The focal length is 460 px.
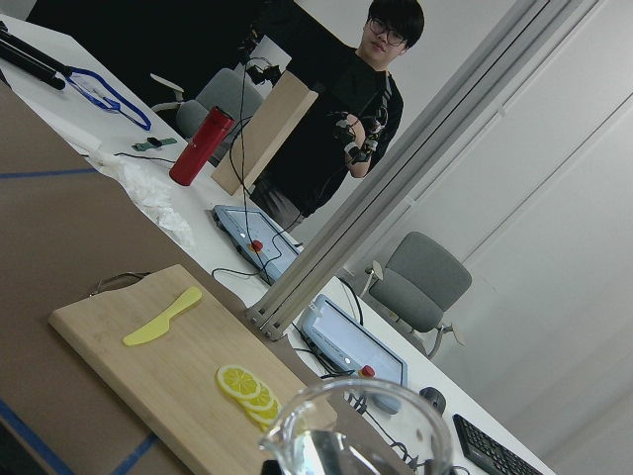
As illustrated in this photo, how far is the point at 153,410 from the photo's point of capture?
0.47 m

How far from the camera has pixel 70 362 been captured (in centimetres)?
47.4

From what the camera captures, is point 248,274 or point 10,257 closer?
point 10,257

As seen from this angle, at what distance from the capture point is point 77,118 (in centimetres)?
112.7

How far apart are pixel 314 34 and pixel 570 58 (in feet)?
5.28

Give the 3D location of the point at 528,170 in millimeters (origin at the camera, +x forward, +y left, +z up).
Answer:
(2369, -1092, 338)

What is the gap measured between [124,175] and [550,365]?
2.47 metres

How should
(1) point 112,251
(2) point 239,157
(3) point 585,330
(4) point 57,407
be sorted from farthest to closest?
1. (3) point 585,330
2. (2) point 239,157
3. (1) point 112,251
4. (4) point 57,407

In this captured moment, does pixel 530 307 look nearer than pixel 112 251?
No

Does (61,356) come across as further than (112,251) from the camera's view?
No

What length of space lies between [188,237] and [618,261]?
228.2 centimetres

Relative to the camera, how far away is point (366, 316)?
53.37 inches

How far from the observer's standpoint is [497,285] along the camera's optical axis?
2528mm

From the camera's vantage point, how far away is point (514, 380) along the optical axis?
261.3 cm

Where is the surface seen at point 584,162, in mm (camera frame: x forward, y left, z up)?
(2300, -1341, 369)

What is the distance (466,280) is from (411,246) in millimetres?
340

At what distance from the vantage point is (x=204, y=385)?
0.55 m

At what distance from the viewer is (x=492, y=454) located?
115.8 centimetres

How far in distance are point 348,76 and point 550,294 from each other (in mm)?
1860

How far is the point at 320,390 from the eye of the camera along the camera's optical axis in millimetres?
169

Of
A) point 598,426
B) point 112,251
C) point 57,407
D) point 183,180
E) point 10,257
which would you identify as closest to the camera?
point 57,407

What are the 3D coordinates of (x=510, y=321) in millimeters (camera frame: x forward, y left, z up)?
(2552, -1077, -475)

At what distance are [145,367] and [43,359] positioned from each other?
102 mm
